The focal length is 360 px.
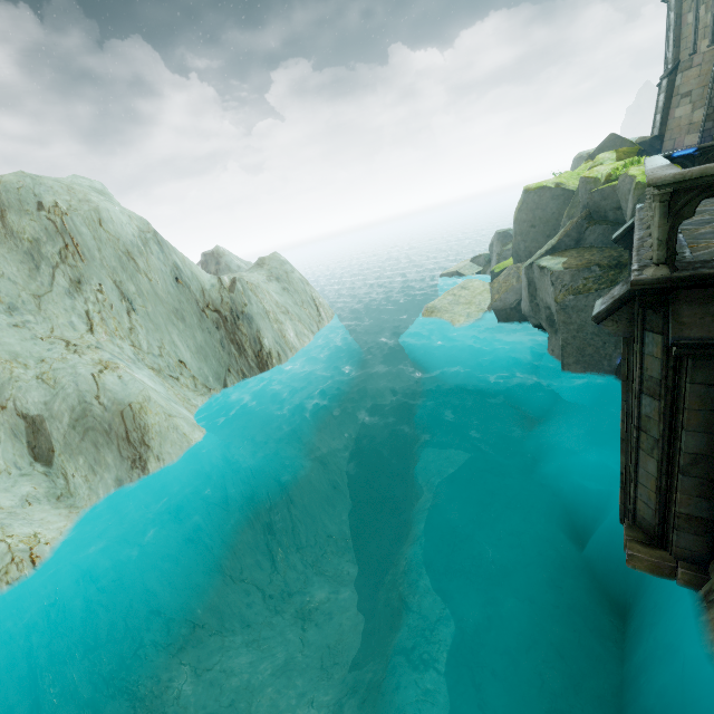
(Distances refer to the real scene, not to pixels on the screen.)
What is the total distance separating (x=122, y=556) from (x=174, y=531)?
6.09ft

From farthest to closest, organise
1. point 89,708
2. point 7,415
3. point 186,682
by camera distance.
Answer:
point 7,415 > point 186,682 > point 89,708

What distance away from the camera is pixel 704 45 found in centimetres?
2147

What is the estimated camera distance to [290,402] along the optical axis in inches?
899

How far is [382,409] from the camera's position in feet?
92.3

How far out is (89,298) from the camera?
18031 mm

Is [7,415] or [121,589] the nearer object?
[121,589]

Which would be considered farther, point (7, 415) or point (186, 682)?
point (7, 415)

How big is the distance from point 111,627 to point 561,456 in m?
16.6

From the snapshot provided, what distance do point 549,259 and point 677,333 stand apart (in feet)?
37.2

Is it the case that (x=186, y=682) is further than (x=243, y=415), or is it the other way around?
(x=243, y=415)

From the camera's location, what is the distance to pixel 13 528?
1166 cm

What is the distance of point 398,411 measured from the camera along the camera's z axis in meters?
28.8

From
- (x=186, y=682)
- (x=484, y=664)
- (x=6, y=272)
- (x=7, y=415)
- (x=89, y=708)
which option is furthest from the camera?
(x=6, y=272)

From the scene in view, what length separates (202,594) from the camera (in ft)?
44.5

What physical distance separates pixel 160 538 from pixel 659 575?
15.1 m

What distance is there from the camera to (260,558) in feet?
54.5

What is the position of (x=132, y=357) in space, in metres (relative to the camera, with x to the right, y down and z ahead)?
(-11.46, 0.03, 18.20)

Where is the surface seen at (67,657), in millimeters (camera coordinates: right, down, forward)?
(-8724, 9060, 10758)

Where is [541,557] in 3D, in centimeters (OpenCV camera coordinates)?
(591, 641, 1142)

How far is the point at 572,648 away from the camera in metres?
9.07

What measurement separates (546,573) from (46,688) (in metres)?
15.1

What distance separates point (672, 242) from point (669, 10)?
32.6 meters
